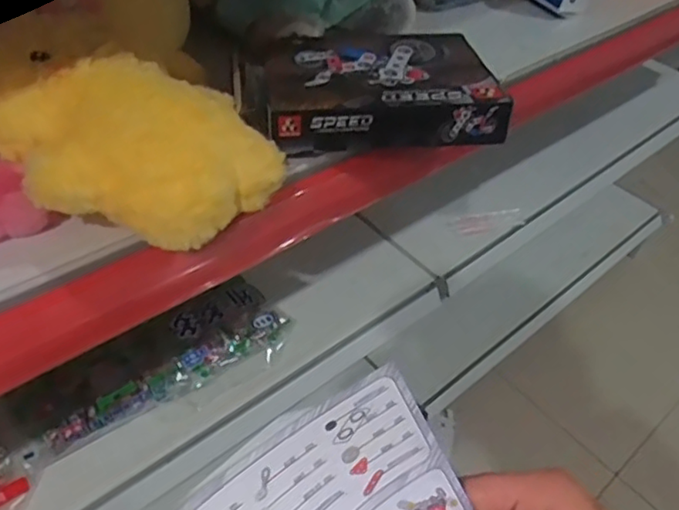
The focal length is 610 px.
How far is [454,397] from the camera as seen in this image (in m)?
1.232

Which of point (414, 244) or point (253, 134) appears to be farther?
point (414, 244)

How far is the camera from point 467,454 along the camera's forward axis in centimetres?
118.3

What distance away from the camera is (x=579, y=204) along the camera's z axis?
4.324 feet

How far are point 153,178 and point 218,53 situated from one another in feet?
0.950

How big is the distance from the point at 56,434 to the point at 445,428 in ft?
2.561

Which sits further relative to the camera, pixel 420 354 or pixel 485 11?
pixel 420 354

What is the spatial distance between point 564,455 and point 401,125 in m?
0.965

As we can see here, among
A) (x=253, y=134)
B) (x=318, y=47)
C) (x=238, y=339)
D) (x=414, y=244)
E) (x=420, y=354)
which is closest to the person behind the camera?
(x=253, y=134)

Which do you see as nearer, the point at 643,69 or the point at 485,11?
the point at 485,11

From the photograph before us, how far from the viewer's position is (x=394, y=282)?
84.2cm

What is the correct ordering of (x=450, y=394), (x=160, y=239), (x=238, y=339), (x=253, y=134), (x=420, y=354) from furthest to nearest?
(x=420, y=354) → (x=450, y=394) → (x=238, y=339) → (x=253, y=134) → (x=160, y=239)

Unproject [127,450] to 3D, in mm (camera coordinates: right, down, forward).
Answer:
(-227, 209, 654)

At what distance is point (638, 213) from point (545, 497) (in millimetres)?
1491

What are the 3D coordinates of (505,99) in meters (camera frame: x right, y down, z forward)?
(0.137, -0.128, 0.501)

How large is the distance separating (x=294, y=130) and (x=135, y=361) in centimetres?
35.0

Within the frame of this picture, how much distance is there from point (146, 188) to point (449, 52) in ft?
1.080

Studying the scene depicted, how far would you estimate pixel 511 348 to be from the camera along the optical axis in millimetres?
1362

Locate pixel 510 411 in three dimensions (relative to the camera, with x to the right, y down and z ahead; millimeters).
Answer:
(347, 317, 1238)

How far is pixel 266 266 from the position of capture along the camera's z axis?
82.8 cm

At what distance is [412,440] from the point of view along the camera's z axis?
0.258m

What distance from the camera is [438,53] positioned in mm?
563

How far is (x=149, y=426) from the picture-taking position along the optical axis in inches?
26.24
